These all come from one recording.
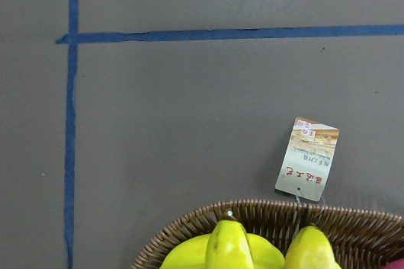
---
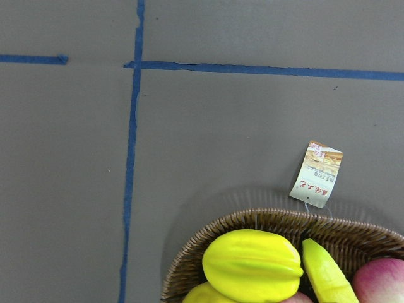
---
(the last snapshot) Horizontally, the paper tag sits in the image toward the right.
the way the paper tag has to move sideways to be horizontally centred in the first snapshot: left.
